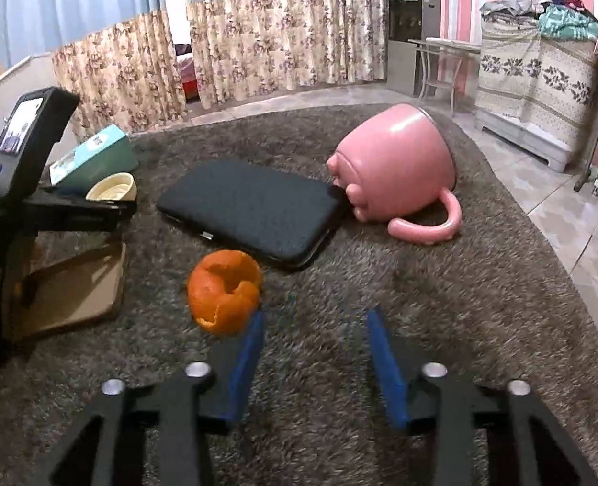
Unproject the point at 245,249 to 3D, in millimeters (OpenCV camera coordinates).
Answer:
(-35, 4, 192)

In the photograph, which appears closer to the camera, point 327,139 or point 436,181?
point 436,181

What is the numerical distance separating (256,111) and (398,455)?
7.501 ft

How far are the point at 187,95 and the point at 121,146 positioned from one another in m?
2.274

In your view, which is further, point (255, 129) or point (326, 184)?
point (255, 129)

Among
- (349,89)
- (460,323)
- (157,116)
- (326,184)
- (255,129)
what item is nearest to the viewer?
(460,323)

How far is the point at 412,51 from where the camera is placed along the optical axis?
197.7cm

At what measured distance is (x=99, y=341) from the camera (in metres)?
0.149

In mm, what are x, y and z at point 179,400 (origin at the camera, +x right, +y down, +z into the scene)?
(-31, 41, 64)

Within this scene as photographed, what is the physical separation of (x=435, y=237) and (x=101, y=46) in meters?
2.398

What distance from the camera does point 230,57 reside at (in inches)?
76.57

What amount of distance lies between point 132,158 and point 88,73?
210.5 cm

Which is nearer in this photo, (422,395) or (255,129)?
(422,395)

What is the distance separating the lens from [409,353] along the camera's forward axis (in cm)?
8.4

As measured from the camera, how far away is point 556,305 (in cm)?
13.1

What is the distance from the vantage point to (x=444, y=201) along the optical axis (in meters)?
0.182

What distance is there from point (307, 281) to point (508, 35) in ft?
6.411

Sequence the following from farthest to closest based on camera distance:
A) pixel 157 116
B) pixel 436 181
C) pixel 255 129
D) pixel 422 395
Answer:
pixel 157 116, pixel 255 129, pixel 436 181, pixel 422 395

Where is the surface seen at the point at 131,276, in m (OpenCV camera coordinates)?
(-0.124, 0.025, 0.192)

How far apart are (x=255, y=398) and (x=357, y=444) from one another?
5.2 centimetres

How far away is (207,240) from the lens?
0.699 ft

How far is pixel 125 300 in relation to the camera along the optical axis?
0.572 ft

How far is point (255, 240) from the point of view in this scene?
7.46 inches
